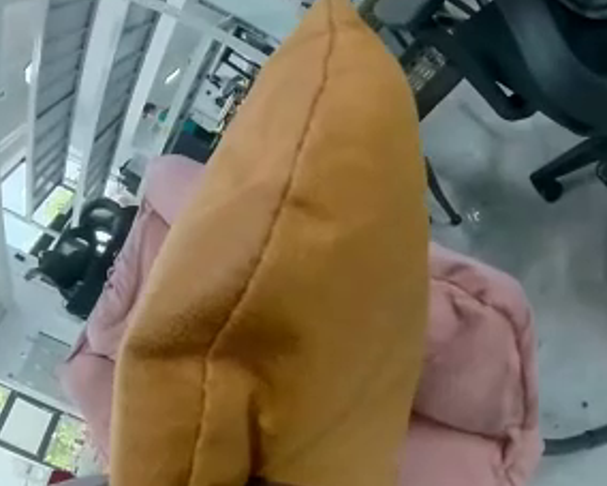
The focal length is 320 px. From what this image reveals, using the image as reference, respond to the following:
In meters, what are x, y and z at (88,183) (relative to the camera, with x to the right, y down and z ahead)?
(-1.460, -0.498, 1.984)

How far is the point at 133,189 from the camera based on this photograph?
6.699 feet

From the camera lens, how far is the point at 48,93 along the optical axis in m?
1.612

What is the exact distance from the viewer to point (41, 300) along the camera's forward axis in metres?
4.107

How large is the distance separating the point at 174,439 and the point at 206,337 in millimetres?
26

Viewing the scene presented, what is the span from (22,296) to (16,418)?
206.7 cm

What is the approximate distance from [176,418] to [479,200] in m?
1.246

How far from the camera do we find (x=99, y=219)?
3.413 ft

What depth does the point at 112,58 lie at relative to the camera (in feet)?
4.642

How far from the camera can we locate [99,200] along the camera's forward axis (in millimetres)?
1046

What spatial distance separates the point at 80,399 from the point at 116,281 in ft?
0.976

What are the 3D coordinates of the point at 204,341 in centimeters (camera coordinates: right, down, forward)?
(-2.3, 2.3, 7.3)

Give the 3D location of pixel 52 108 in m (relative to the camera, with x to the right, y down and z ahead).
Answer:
(-1.572, -1.016, 1.745)

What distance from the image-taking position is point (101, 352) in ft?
2.057

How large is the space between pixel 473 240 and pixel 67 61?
237.4 centimetres

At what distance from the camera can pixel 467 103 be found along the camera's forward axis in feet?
4.707

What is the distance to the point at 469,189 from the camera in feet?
3.862
